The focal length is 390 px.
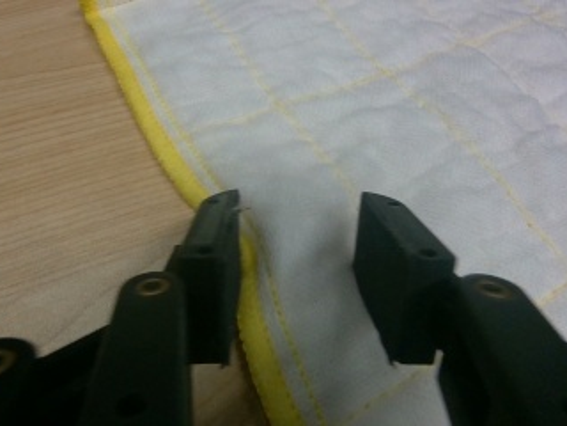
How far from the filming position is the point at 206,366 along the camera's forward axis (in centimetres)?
9.7

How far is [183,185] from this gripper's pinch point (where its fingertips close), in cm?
4.0

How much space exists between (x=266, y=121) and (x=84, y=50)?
80mm

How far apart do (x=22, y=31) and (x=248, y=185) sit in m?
0.118

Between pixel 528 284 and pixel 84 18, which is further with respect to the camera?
pixel 84 18

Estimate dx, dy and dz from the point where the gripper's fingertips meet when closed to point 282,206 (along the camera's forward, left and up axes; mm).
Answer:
(7, 4, 10)

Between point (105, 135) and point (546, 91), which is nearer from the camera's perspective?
point (105, 135)

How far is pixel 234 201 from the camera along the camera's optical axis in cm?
9.8

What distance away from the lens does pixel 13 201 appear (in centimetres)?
11.3

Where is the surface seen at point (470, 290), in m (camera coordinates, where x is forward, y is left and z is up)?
(0.069, -0.033, -0.014)

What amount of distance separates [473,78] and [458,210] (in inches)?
2.54

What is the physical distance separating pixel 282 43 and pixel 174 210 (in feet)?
0.287

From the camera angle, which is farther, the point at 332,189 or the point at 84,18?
the point at 84,18

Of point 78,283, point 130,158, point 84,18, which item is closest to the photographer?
point 78,283

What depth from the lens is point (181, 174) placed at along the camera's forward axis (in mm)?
123

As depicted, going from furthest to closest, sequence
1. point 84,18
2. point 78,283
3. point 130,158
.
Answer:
1. point 84,18
2. point 130,158
3. point 78,283

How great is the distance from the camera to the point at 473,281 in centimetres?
7.2

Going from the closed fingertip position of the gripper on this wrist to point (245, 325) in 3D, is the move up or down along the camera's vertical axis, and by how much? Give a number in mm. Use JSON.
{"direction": "down", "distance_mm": 22}

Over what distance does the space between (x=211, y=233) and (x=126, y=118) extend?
77 mm

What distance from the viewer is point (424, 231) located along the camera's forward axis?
8.0 centimetres

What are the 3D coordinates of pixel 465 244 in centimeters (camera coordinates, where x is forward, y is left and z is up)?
(12.0, -5.5, -0.9)

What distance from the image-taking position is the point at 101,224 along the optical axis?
0.112 meters

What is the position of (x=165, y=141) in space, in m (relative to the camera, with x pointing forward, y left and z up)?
(0.129, 0.040, 0.024)

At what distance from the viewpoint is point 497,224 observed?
12.5 cm

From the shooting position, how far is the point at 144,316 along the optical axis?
0.198ft

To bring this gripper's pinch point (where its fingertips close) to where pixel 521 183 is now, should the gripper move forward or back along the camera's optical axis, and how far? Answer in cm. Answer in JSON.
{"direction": "forward", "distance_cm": 2.0}

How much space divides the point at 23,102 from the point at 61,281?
7.3 cm
